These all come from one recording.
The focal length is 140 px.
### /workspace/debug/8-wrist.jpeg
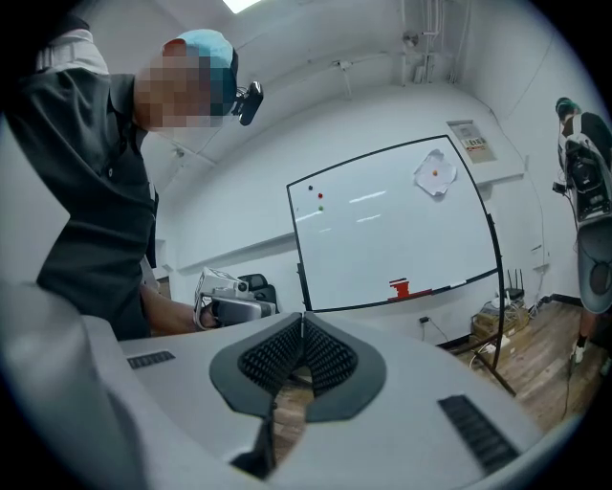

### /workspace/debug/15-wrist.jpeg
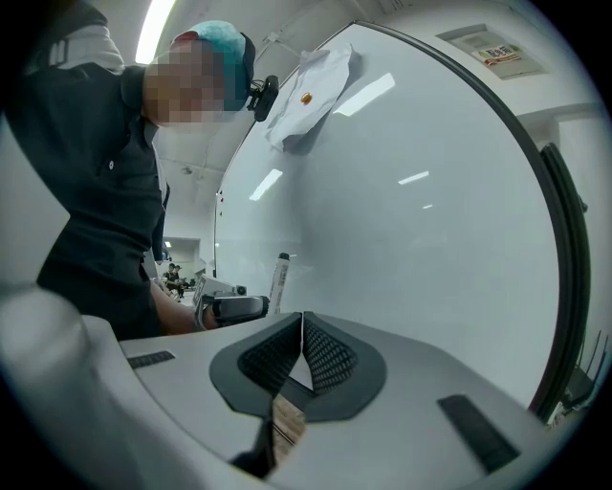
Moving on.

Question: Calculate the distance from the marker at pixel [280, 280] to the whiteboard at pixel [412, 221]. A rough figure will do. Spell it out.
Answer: One hundred sixty-two millimetres.

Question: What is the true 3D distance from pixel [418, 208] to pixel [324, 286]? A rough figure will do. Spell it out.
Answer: One hundred sixty millimetres.

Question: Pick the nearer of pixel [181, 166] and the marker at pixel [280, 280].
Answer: The marker at pixel [280, 280].

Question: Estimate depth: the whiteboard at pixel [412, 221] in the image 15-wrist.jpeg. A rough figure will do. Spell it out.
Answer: One hundred thirty-one millimetres.

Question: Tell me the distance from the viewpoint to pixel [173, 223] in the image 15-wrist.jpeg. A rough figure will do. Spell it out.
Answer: Two thousand eight hundred eighty-seven millimetres.

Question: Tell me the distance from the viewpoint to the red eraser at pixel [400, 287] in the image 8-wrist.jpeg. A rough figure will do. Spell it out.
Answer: Six hundred eighty-one millimetres.

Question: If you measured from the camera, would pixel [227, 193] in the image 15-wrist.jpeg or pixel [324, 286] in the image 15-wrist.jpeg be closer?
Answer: Pixel [324, 286] in the image 15-wrist.jpeg.

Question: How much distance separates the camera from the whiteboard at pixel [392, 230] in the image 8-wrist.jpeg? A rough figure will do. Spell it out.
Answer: Seven hundred twenty-four millimetres.

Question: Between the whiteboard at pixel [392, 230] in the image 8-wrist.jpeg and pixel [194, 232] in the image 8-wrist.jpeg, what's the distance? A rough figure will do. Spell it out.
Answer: Two thousand seven hundred ninety-seven millimetres.

